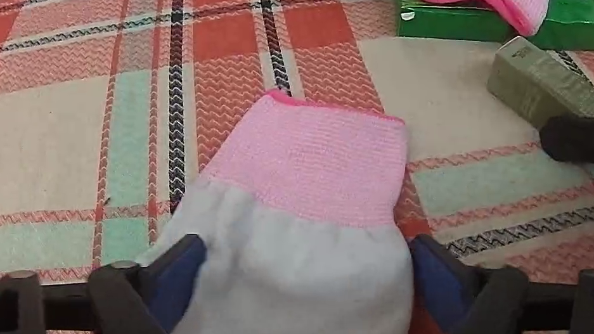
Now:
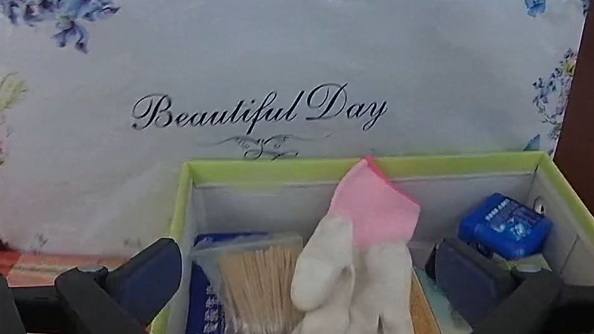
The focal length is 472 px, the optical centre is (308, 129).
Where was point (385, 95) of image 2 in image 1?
out of view
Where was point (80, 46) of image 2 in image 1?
out of view
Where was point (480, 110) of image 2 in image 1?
out of view
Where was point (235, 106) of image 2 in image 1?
out of view
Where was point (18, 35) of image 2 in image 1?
out of view
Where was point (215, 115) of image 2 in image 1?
out of view
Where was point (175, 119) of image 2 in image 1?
out of view
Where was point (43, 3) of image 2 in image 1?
out of view
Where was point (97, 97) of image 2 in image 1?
out of view
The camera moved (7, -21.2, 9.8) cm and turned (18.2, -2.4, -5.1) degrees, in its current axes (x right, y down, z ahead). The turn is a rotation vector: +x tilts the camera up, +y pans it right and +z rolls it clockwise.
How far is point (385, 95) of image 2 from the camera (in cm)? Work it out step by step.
Match in image 1: out of view, so can't triangulate
Depth by eye ≈ 31.7 cm
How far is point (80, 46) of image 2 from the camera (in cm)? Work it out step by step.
Match in image 1: out of view, so can't triangulate
Depth by eye ≈ 27.6 cm
